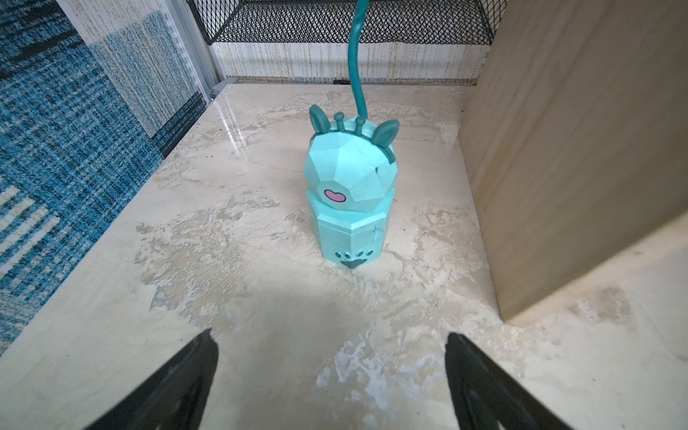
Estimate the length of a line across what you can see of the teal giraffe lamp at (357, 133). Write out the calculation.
Real span ≈ 4.8 cm
Opposite edges: (314, 130), (395, 137)
Span in the image = √((395 − 314)² + (137 − 130)²) = 81 px
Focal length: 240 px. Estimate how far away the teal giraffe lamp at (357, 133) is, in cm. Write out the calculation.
Distance = focal length × real span ÷ span in the image = 240 × 4.8 ÷ 81 = 14.2 cm
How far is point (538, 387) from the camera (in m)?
0.135
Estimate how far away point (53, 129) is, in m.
0.236
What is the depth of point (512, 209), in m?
0.156
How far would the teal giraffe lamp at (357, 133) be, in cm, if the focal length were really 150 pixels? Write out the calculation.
Distance = focal length × real span ÷ span in the image = 150 × 4.8 ÷ 81 = 8.9 cm
